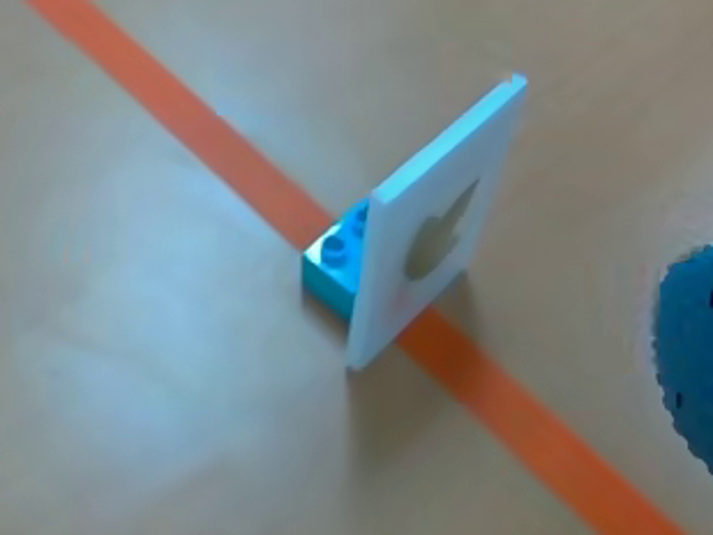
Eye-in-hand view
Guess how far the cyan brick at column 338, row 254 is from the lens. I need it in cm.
29.4 cm
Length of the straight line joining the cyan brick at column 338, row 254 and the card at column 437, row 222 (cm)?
4.2 cm
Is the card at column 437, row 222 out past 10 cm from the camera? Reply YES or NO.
YES
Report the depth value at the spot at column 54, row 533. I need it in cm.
25.8 cm
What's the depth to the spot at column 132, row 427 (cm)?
27.7 cm
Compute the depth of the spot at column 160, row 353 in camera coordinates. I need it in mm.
290 mm
